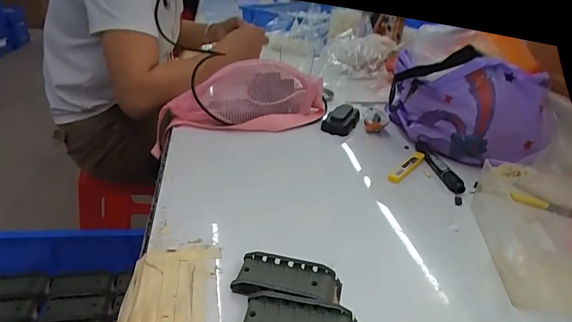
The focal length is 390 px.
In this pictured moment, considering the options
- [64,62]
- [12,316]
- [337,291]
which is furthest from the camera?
[64,62]

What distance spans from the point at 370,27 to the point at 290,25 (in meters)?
0.30

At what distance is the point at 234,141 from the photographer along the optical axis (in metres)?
0.67

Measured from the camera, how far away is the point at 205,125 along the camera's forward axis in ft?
2.18

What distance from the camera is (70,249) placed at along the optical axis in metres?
0.65

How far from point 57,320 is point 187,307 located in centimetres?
36.5

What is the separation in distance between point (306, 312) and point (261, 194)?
43.0cm

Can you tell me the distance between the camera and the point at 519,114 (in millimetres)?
581

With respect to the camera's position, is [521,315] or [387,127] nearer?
[521,315]

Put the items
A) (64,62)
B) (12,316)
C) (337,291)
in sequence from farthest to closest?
(64,62) → (12,316) → (337,291)

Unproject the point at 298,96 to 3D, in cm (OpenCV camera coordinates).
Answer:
(2.3, -12.1, 72.9)

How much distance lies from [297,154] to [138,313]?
1.371 ft

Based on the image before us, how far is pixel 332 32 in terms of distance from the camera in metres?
1.26

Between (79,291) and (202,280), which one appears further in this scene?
(79,291)

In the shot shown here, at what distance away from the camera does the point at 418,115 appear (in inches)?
26.20

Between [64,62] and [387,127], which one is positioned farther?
[64,62]

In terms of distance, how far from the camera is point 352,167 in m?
0.71

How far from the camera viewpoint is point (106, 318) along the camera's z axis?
0.59m

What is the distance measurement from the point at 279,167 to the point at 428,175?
26.1cm

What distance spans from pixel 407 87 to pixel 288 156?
0.24 m

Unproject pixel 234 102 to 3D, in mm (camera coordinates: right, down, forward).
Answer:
(-96, -108, 720)

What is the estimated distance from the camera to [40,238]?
63.6 centimetres

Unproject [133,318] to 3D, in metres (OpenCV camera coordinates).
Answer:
(-0.127, 0.131, 0.324)
